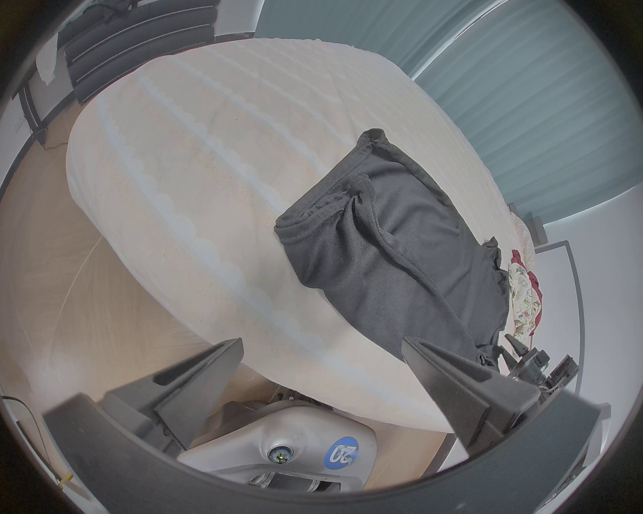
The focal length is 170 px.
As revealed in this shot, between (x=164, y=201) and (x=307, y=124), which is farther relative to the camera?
(x=307, y=124)

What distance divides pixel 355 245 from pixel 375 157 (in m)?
0.15

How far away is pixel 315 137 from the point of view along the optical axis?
0.20 metres

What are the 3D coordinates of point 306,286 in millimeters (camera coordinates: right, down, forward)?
(-12, 25, 148)

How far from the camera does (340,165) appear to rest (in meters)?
0.20

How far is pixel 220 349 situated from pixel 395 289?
17.0 cm

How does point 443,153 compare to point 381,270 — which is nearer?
point 381,270

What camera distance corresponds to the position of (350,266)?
15.8 cm

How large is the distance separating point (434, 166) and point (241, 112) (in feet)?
1.32

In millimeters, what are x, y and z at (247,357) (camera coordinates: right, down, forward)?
(-61, 84, 126)

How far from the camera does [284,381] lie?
0.14 meters

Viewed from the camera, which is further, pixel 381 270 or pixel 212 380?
pixel 381 270

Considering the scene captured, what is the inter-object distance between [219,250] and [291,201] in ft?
0.26

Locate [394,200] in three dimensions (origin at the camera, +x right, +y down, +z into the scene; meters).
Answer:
(0.100, -0.077, 0.221)

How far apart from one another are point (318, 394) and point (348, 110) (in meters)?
0.41

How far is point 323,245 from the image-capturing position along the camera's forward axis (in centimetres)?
15.9

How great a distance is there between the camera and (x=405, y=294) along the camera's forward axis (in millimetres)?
184

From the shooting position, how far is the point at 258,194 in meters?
0.15

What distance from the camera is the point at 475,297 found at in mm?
277

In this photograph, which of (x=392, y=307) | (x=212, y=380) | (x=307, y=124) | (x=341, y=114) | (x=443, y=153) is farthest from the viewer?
(x=443, y=153)

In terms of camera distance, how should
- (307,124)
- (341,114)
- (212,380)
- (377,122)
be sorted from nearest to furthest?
(212,380) < (307,124) < (341,114) < (377,122)

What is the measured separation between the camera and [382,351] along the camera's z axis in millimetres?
164

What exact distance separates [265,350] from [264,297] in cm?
4.5
